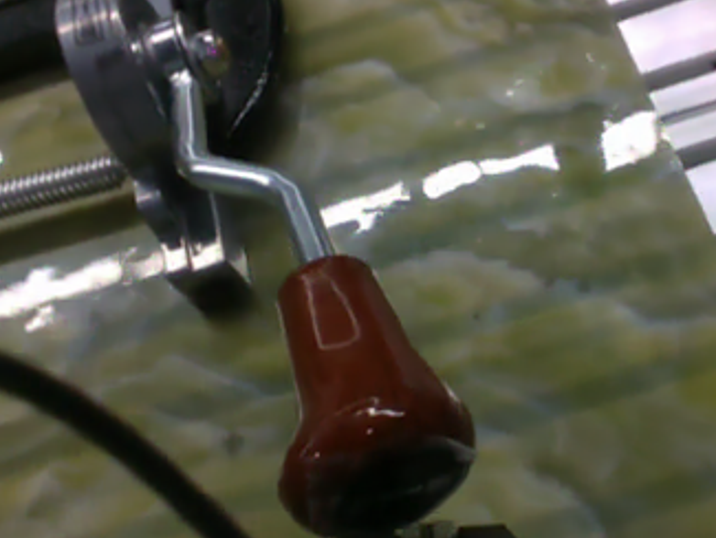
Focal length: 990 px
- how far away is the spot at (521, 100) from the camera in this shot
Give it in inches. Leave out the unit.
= 15.9
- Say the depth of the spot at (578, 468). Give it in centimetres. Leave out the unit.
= 32.5
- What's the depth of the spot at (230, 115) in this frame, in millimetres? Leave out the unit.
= 411
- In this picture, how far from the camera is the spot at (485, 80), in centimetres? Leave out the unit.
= 41.3
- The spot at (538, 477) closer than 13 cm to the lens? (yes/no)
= No
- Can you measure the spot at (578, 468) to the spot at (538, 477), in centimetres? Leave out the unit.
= 1.3
